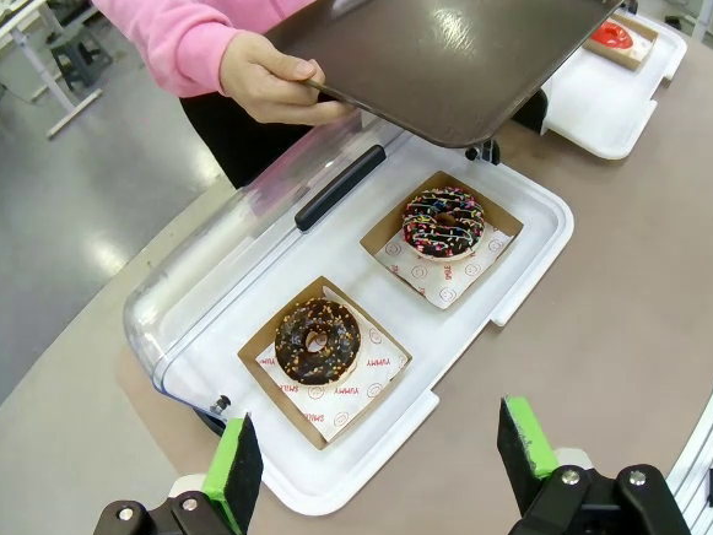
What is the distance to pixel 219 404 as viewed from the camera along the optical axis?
0.421 m

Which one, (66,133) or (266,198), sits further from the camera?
(66,133)

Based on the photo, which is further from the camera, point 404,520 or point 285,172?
point 285,172

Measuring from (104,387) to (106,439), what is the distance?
20.9cm

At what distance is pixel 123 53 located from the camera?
2.803 m

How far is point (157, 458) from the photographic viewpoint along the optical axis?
1324mm

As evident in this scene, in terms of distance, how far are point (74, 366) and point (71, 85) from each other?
2383mm

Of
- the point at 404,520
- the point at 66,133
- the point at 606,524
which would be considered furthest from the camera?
the point at 66,133

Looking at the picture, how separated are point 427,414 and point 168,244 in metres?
1.597

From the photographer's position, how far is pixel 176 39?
0.398 metres

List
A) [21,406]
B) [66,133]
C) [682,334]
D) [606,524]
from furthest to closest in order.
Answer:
1. [66,133]
2. [21,406]
3. [682,334]
4. [606,524]

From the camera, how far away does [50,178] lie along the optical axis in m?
2.189

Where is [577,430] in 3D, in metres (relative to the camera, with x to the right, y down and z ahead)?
(0.227, 0.166, 0.396)

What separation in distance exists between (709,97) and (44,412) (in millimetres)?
2321

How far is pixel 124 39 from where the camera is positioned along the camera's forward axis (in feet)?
9.634

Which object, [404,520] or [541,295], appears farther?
[541,295]

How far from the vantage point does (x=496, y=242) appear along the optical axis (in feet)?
1.597

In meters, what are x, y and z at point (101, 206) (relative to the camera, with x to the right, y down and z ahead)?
(-1.288, -0.314, 1.977)

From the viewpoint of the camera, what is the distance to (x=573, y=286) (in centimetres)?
46.9

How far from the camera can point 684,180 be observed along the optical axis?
50.8 cm

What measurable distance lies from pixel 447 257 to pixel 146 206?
5.984 ft

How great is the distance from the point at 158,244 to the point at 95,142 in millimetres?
1085

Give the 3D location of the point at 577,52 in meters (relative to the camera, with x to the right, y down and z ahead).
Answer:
(0.387, -0.384, 0.654)
